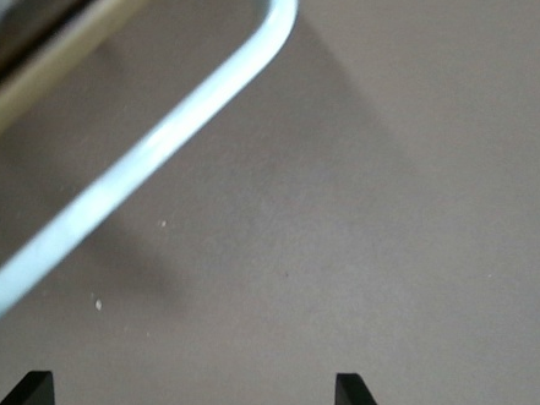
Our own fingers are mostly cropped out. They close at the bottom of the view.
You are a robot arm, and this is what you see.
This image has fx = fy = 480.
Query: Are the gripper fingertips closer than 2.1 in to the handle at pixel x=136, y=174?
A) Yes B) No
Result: B) No
